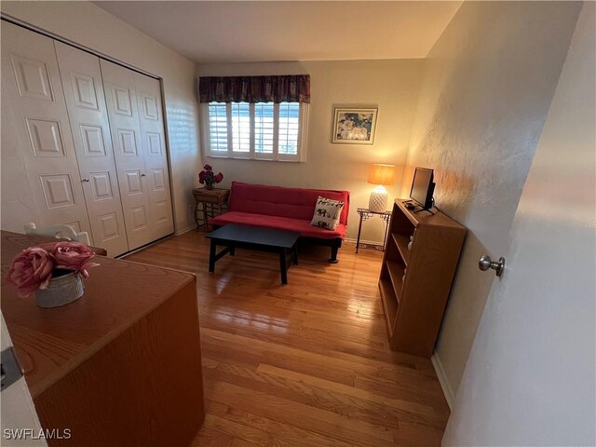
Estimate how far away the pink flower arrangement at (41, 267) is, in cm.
66.6
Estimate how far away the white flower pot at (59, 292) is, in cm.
73.8
